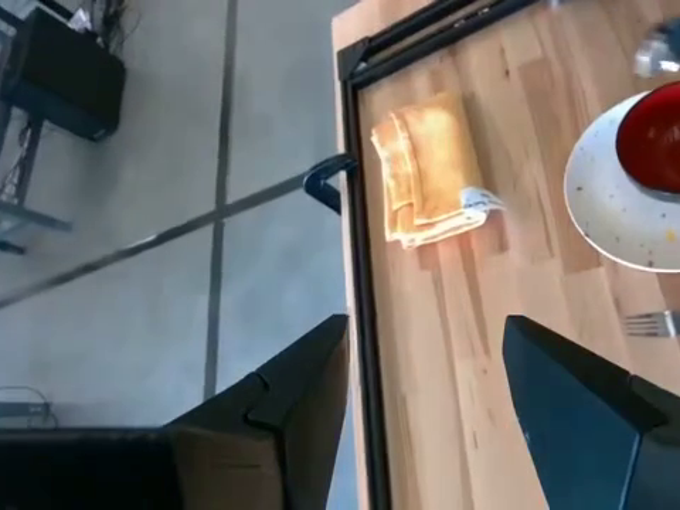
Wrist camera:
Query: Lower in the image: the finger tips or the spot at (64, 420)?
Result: The spot at (64, 420)
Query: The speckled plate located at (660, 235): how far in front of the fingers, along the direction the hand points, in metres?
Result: 0.340 metres
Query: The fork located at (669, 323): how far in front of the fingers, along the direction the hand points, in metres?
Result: 0.287 metres
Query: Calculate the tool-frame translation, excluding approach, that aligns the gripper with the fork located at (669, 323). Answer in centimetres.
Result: Right by 24.8 centimetres, then down by 14.8 centimetres
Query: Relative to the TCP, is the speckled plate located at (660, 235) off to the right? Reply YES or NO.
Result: YES
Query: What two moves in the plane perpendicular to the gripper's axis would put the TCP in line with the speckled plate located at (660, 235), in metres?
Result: Right by 0.254 metres, then down by 0.078 metres
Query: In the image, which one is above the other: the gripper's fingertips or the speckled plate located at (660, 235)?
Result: The speckled plate located at (660, 235)
